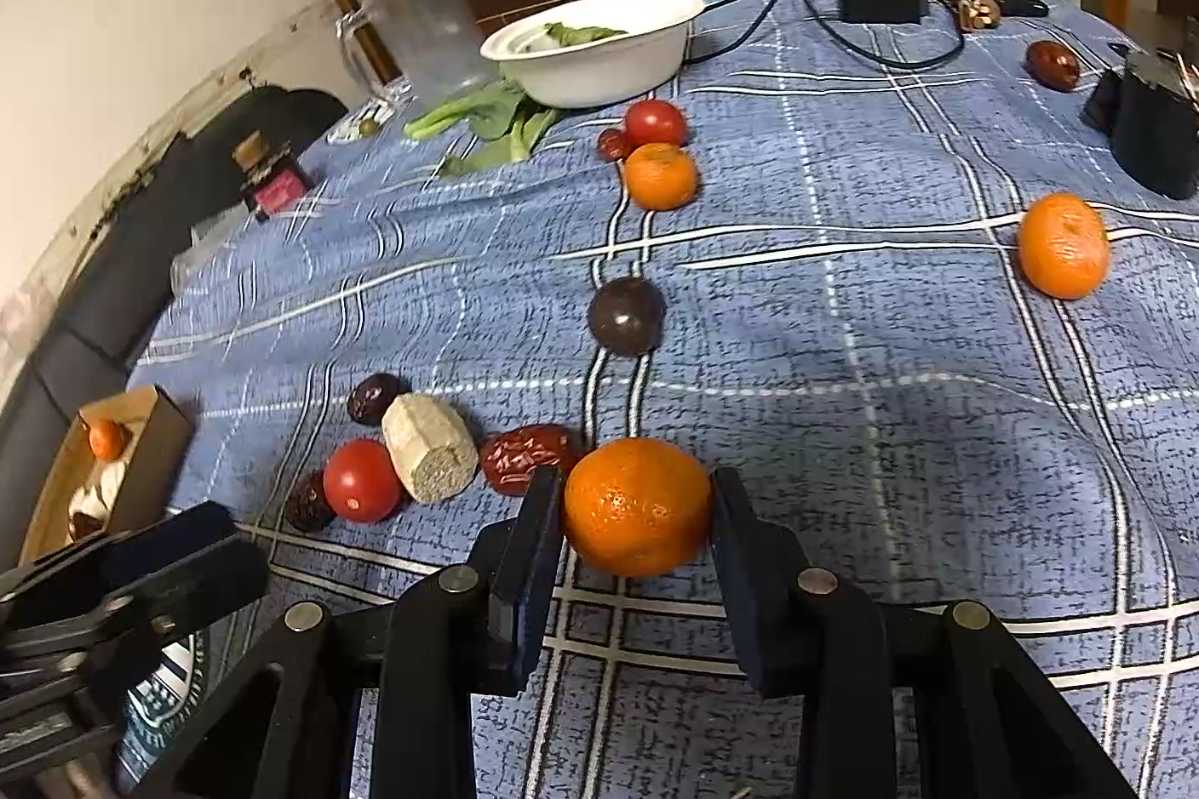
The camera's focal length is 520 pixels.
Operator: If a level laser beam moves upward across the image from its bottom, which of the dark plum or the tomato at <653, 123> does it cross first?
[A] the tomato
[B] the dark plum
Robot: [B]
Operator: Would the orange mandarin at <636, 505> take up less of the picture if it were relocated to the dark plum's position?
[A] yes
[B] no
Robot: [A]
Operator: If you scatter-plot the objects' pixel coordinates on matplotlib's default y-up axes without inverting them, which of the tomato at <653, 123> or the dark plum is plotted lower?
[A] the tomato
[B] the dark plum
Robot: [A]
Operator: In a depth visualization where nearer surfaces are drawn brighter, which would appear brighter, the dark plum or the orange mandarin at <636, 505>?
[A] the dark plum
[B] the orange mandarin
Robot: [B]
